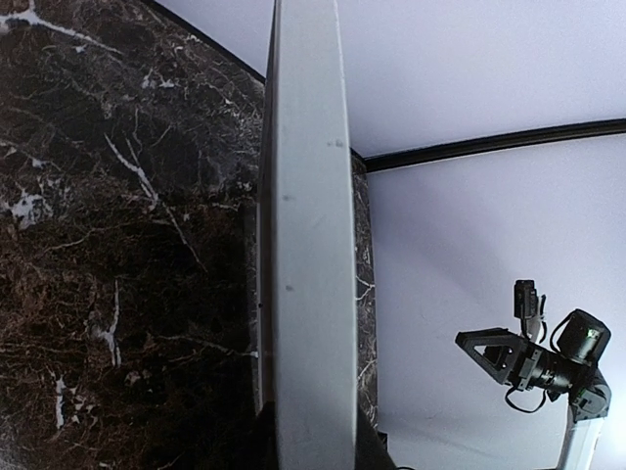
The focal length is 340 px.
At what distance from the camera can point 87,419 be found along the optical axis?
0.640 feet

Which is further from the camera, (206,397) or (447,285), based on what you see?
(447,285)

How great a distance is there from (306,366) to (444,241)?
0.791m

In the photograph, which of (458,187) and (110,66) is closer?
(110,66)

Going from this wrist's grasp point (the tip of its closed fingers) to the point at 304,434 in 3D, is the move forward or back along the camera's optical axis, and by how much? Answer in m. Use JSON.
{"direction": "back", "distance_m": 0.030}

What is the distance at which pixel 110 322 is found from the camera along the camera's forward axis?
0.232 m

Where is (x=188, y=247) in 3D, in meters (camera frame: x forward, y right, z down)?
(0.317, -0.114, 0.011)

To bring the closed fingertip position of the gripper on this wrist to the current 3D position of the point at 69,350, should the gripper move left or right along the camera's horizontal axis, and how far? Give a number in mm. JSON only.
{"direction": "left", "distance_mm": 177}

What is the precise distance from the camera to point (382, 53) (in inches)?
17.37

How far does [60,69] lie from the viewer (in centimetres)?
20.1

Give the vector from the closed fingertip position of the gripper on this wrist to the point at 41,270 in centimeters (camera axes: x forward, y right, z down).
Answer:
(9.6, -19.0, -2.9)

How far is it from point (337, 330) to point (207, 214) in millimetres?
302

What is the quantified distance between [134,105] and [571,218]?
86.4 centimetres

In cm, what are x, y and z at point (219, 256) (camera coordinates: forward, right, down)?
(35.4, -9.1, 2.1)

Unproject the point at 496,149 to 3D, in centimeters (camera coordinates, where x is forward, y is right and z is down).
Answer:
(71.9, 47.5, -21.5)

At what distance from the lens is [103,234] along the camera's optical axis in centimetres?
23.7

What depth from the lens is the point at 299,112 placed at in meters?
0.071

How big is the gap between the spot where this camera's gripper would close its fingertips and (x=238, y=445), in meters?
0.311

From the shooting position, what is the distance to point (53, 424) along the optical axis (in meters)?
0.170

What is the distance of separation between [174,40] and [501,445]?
100.7 centimetres

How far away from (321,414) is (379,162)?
0.862m

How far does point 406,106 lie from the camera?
0.599 m

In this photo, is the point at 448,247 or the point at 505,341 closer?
the point at 505,341

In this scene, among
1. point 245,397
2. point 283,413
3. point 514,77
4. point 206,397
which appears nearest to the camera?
point 283,413

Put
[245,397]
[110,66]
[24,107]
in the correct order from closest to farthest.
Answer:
[24,107], [110,66], [245,397]

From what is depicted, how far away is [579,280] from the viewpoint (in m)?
0.590

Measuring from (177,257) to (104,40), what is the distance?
0.222 metres
